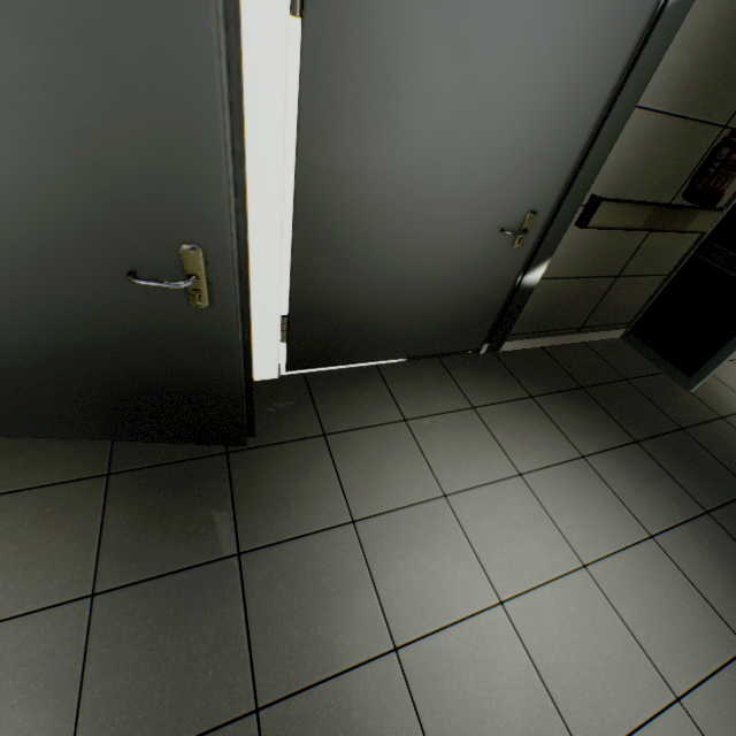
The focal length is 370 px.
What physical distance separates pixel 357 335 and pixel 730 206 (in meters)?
2.84

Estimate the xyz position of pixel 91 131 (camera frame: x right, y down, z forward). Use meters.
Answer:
(-0.68, -0.58, 0.91)

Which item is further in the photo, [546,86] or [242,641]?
[546,86]

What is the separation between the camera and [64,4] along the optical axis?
2.49ft

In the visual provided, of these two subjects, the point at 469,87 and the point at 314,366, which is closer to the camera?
the point at 469,87

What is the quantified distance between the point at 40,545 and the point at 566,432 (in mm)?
2727

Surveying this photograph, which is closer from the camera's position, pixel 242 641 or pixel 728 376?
pixel 242 641

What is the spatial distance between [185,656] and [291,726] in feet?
1.37

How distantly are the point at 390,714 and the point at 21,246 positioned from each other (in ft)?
6.20

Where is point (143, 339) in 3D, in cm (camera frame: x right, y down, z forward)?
(-83, -10, 135)

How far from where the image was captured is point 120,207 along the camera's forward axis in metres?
1.04

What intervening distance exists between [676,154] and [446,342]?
1.71 m

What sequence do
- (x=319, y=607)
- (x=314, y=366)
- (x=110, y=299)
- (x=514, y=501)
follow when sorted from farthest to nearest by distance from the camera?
(x=314, y=366) → (x=514, y=501) → (x=319, y=607) → (x=110, y=299)

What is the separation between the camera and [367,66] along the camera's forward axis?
135cm

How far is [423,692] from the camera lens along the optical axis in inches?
51.1

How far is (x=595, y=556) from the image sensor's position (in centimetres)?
179

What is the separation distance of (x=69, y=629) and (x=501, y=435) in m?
2.15

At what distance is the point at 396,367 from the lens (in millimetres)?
2543

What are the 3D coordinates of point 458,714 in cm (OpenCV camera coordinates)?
(31, 120, 127)

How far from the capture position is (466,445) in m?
2.15

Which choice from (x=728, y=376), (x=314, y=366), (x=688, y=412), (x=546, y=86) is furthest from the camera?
(x=728, y=376)

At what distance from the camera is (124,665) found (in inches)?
47.6

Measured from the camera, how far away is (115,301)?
1236 mm
